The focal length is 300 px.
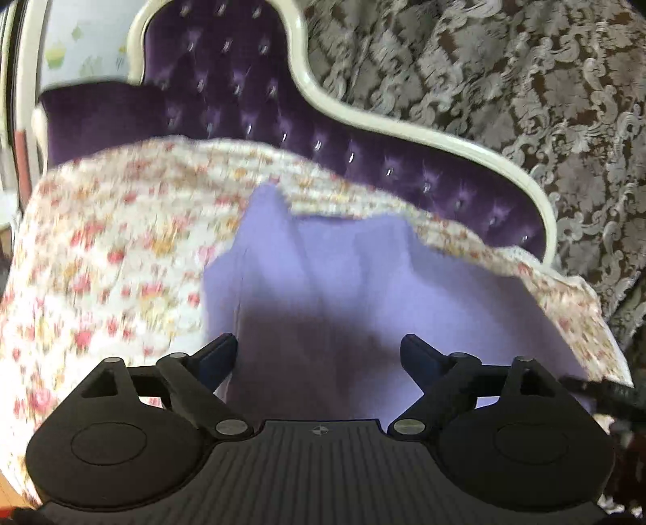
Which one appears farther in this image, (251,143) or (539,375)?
(251,143)

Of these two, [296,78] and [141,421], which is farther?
[296,78]

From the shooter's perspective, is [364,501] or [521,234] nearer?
[364,501]

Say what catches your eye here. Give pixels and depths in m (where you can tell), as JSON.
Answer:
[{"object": "lavender garment", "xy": [363, 283]}, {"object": "floral bedspread", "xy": [113, 259], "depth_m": 0.284}]

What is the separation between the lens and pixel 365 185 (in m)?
0.68

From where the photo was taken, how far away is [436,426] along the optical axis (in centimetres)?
6.0

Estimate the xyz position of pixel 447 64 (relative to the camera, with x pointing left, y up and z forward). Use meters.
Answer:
(-0.292, 0.464, 0.517)

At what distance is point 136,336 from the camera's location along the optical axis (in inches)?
9.19

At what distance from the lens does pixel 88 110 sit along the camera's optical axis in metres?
0.45

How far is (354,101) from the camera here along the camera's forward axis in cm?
68.9

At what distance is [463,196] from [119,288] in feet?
2.29

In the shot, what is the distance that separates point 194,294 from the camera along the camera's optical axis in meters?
0.28

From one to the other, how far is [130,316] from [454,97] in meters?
0.74

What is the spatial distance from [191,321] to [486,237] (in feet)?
2.23

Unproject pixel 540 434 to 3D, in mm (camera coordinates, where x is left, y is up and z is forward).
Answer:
(-51, -38, 47)

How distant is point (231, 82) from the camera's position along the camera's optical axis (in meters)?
0.66

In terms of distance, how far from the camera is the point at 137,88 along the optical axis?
1.811ft

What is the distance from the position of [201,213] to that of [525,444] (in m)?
0.39
